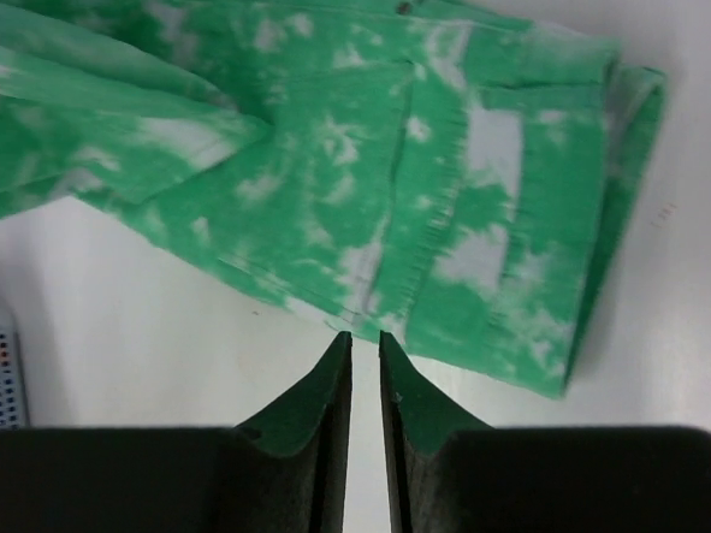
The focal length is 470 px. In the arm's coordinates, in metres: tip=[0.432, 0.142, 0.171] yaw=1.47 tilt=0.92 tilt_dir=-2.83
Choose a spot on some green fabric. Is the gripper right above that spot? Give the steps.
Green fabric: pixel (434, 187)
Where the gripper would land: (469, 305)
Error right in the picture ≈ -0.025 m
Error up in the picture ≈ 0.067 m
Picture right, in the arm's axes = (cos(yaw), sin(yaw)) = (cos(1.47), sin(1.47)) = (0.101, 0.995)
Picture up, in the arm's axes = (-sin(yaw), cos(yaw)) = (-0.995, 0.101)
Move = error right · picture right + error up · picture up = -0.025 · (0.101, 0.995) + 0.067 · (-0.995, 0.101) = (-0.069, -0.018) m
New position = tip + move = (0.432, 0.142) + (-0.069, -0.018) = (0.363, 0.124) m
Length of the move = √((-0.069)² + (-0.018)²) = 0.071 m
Lined up (within 0.02 m)? 0.071 ≥ 0.02, so no
